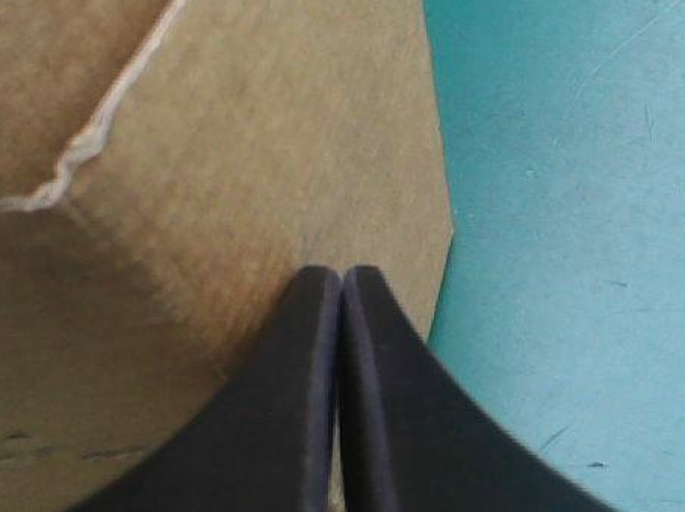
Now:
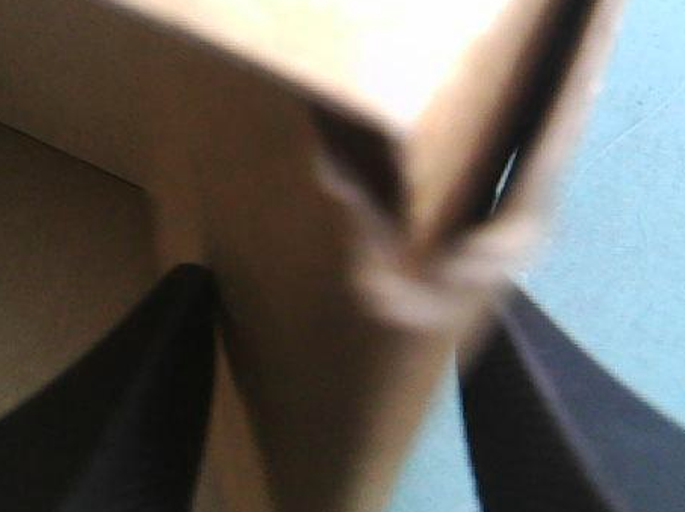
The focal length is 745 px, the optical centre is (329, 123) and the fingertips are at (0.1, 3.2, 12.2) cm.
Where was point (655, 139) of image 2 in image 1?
[668, 34]
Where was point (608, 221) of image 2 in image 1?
[615, 116]
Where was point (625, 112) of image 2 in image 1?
[638, 12]
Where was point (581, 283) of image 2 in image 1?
[583, 175]
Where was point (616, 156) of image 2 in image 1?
[626, 55]
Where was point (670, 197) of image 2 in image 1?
[680, 86]
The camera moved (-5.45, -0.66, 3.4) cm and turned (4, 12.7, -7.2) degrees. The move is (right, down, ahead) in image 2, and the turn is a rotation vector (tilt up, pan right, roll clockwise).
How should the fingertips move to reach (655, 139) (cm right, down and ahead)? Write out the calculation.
Same point in image 1: (668, 34)
Lens distortion: small
With the camera's turn undone = (668, 34) rotated by (-4, -12.7, 7.2) degrees = (488, 121)
Shift in x = 488 - 655 = -167 px
Pixels from centre = 488 - 329 = 159 px
Depth = (focal length · move right - pixels from centre · move ahead) / shift = (745 · (-5.45) - 159 · 3.4) / (-167) = (-4060.25 - 540.6) / (-167) = -4600.85 / (-167) = 27.6 cm
Right of the camera = (x - centre x) · depth / focal length = (655 - 329) · 27.6 / 745 = 12.1 cm
Down from the camera = (y - centre y) · depth / focal length = (139 - 123) · 27.6 / 745 = 0.6 cm
Offset = (right, down, depth) - fingertips = (12.1, 0.6, 27.6) - (0.1, 3.2, 12.2) = (12.0, -2.6, 15.4) cm
Between the fingers? no
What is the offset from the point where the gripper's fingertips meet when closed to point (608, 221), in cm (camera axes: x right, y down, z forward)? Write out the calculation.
Same point in image 1: (615, 116)
Lens distortion: small
With the camera's turn undone = (615, 116) rotated by (-4, -12.7, 7.2) degrees = (434, 191)
Shift in x = 434 - 608 = -174 px
Pixels from centre = 434 - 329 = 105 px
Depth = (focal length · move right - pixels from centre · move ahead) / shift = (745 · (-5.45) - 105 · 3.4) / (-174) = (-4060.25 - 357) / (-174) = -4417.25 / (-174) = 25.4 cm
Right of the camera = (x - centre x) · depth / focal length = (608 - 329) · 25.4 / 745 = 9.5 cm
Down from the camera = (y - centre y) · depth / focal length = (221 - 123) · 25.4 / 745 = 3.3 cm
Offset = (right, down, depth) - fingertips = (9.5, 3.3, 25.4) - (0.1, 3.2, 12.2) = (9.4, 0.1, 13.2) cm
Between the fingers? no
